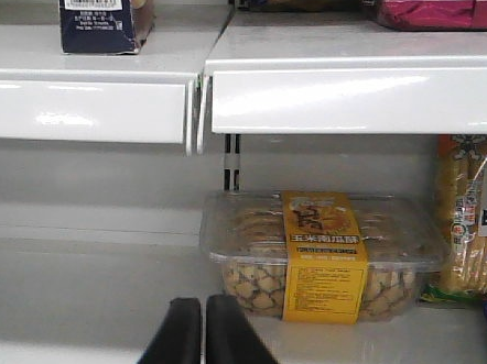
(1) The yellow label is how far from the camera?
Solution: Approximately 516 mm
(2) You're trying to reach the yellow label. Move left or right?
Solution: Right
